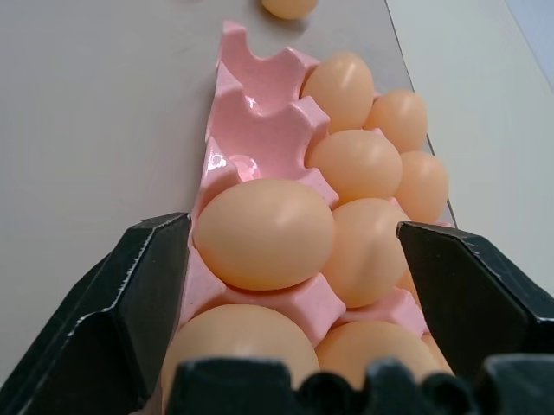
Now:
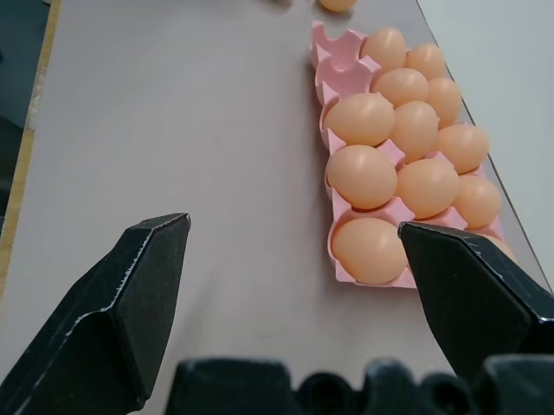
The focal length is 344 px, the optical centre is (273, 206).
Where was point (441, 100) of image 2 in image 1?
[418, 191]
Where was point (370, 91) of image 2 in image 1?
[305, 162]
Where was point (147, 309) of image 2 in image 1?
on the gripper
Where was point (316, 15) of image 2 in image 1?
[248, 18]
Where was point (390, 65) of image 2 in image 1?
[345, 119]
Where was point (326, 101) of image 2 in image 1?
[208, 181]
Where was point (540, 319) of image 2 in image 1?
on the gripper
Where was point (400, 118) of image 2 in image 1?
[347, 230]
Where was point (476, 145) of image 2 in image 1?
hidden
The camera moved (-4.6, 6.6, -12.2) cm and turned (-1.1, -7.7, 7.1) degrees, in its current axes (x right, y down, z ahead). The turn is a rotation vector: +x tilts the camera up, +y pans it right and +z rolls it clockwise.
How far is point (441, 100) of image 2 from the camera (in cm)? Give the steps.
Match in image 1: (418, 191)
Lens distortion: small
Without the rotation = (418, 191) rotated by (1.1, 7.7, -7.1) degrees = (473, 161)
Shift in y = 161 - 100 = 61 px
Pixels from centre = 161 - 206 = -45 px
Depth = (focal length · move down - pixels from centre · move ahead) / shift = (344 · 6.6 - (-45) · (-12.2)) / 61 = (2270.4 - 549) / 61 = 1721.4 / 61 = 28.2 cm
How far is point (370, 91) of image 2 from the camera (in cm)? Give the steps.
Match in image 1: (305, 162)
Lens distortion: small
Without the rotation = (305, 162) rotated by (1.1, 7.7, -7.1) degrees = (346, 148)
Shift in y = 148 - 91 = 57 px
Pixels from centre = 148 - 206 = -58 px
Depth = (focal length · move down - pixels from centre · move ahead) / shift = (344 · 6.6 - (-58) · (-12.2)) / 57 = (2270.4 - 707.6) / 57 = 1562.8 / 57 = 27.4 cm
